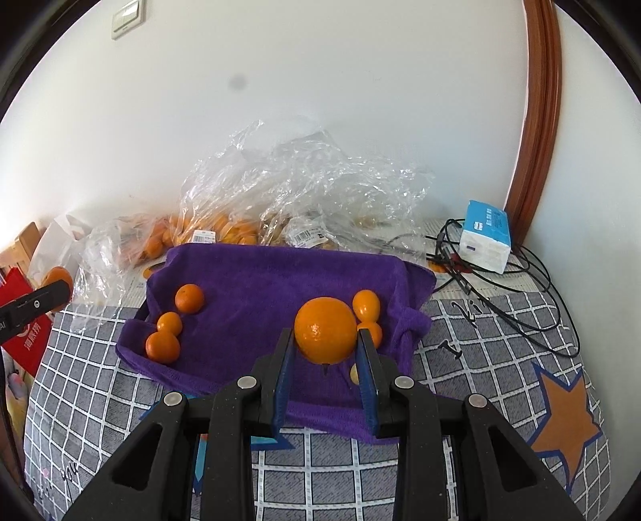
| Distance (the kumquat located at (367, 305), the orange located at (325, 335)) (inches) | 7 |
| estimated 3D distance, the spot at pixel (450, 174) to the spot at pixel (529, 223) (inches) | 9 |
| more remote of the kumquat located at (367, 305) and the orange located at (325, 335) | kumquat |
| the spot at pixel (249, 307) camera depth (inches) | 12 |
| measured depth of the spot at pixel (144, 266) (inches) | 15 |
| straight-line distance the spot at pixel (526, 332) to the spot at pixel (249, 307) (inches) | 15 |
